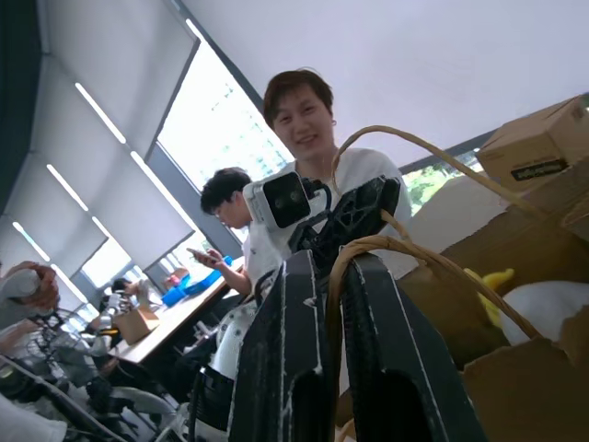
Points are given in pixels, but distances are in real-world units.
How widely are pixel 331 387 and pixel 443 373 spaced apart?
19 millimetres

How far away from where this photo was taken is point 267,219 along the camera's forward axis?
0.287 meters

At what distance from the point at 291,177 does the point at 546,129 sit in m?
0.481

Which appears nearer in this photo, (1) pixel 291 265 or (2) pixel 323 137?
(1) pixel 291 265

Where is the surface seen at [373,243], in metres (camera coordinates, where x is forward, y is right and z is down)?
(0.096, 0.022, 0.006)

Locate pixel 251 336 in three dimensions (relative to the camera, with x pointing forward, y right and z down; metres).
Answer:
(0.068, -0.007, 0.022)

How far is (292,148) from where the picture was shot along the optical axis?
0.915 m

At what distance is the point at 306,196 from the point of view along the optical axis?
11.02 inches

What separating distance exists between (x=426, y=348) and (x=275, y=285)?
3.2 centimetres

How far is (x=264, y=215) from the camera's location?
288 mm

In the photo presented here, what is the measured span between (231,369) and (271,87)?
2.395 feet

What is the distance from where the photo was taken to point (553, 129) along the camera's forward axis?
543mm

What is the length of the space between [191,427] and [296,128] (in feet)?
2.343

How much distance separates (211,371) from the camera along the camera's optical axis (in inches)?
13.28

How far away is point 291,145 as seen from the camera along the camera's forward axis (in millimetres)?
912

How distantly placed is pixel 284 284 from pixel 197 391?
304 mm

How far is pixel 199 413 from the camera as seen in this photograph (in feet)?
1.062

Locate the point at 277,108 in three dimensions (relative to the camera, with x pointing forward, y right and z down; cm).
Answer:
(89.3, -3.0, -27.6)

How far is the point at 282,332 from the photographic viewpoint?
0.210ft
